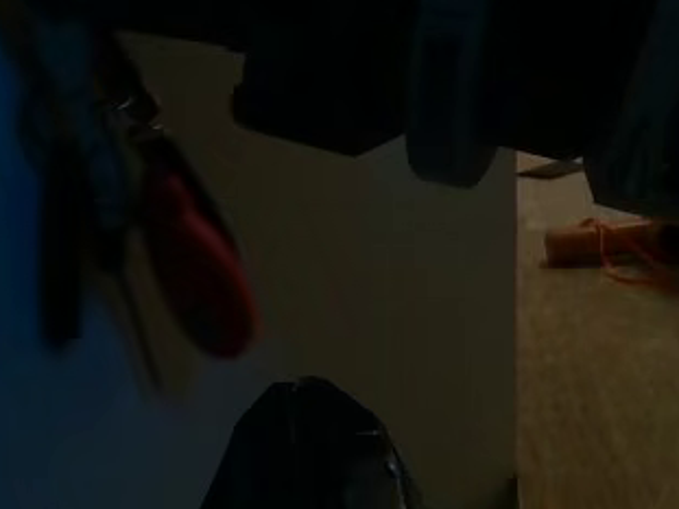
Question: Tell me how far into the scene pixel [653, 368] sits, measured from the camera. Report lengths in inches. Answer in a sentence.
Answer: The depth of pixel [653, 368] is 22.0 inches.

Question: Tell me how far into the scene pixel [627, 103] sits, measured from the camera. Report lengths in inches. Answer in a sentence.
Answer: The depth of pixel [627, 103] is 5.4 inches.

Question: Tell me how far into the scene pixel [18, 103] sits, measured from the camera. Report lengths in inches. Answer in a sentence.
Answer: The depth of pixel [18, 103] is 7.4 inches.

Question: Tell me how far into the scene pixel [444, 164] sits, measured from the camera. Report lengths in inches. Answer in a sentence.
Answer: The depth of pixel [444, 164] is 5.8 inches.

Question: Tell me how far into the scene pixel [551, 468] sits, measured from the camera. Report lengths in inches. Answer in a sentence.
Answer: The depth of pixel [551, 468] is 18.5 inches.

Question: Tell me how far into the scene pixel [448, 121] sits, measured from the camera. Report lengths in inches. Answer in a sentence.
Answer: The depth of pixel [448, 121] is 5.6 inches.

